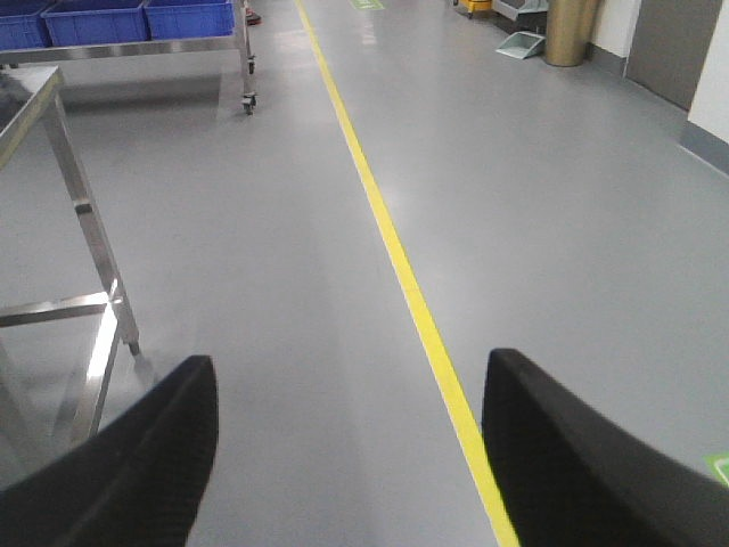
Out of the surface at (x=228, y=153) and the surface at (x=286, y=239), which one is the farther away?
Answer:
surface at (x=228, y=153)
Which one is more in the foreground, the surface at (x=665, y=132) or the surface at (x=367, y=310)?
Answer:
surface at (x=367, y=310)
How far are the surface at (x=665, y=132) and the surface at (x=519, y=342) from each other (cm)? Number only.
Answer:
175
The surface at (x=393, y=459) and the surface at (x=166, y=304): which of them is farther from the lens?
Answer:
surface at (x=166, y=304)
The surface at (x=519, y=342) is less than 230 centimetres from camera, true? Return a boolean.
Answer:
true
